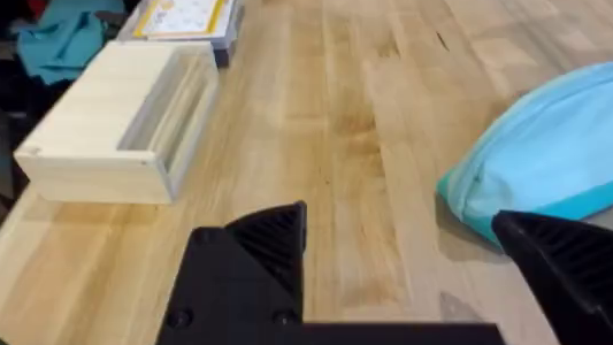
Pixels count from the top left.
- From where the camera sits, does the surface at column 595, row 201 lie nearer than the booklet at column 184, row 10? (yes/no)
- Yes
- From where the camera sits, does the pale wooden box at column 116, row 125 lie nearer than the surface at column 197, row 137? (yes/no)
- Yes
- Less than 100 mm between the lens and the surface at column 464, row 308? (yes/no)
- No
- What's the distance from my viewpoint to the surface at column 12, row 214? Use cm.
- 35 cm
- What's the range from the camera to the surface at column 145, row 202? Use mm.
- 350 mm
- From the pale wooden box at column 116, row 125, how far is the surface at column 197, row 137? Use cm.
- 8 cm
